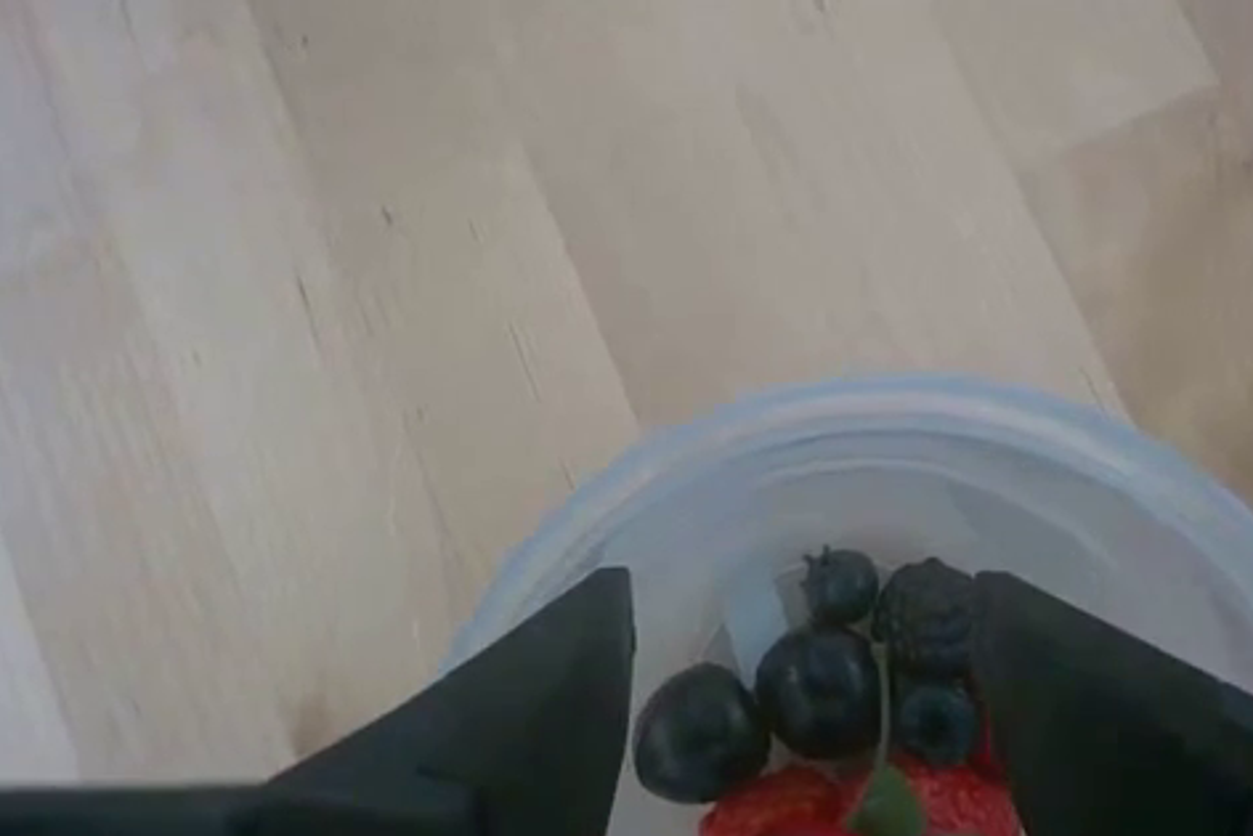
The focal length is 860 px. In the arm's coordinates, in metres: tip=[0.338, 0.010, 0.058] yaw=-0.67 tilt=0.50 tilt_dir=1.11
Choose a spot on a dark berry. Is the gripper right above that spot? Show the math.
Dark berry: at (702, 739)
Where the gripper would land: (825, 611)
Gap right in the image ~ -0.021 m
Gap up in the image ~ -0.020 m
Image right, in the arm's axes = (cos(yaw), sin(yaw)) = (cos(-0.67), sin(-0.67)) = (0.784, -0.621)
Image up, in the arm's axes = (-sin(yaw), cos(yaw)) = (0.621, 0.784)
Move = gap right * image right + gap up * image up = -0.021 * (0.784, -0.621) + (-0.020) * (0.621, 0.784) = (-0.029, -0.003) m
Goal = tip + move = (0.338, 0.010) + (-0.029, -0.003) = (0.309, 0.007) m
Distance to move = sqrt((-0.029)**2 + (-0.003)**2) = 0.029 m
Lined up (within 0.02 m)? 0.029 >= 0.02, so no
